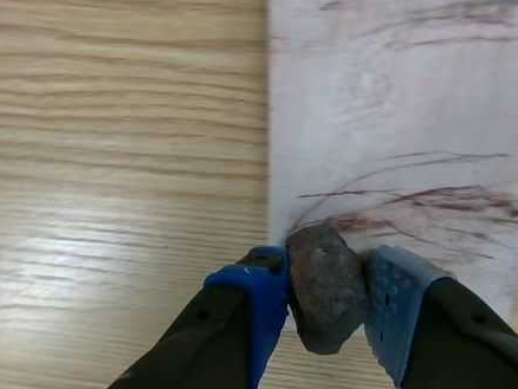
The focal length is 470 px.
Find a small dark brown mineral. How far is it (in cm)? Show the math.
Location: (330, 298)
Endpoints: (293, 295), (364, 282)
Apparent size = sqrt((364 - 293)**2 + (295 - 282)**2) = 72 px
Real size ~ 1.9 cm
Depth = focal length * real size / apparent size = 470 * 1.9 / 72 = 12.4 cm
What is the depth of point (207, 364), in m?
0.089
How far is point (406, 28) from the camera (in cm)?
8.9
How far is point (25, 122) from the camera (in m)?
0.124
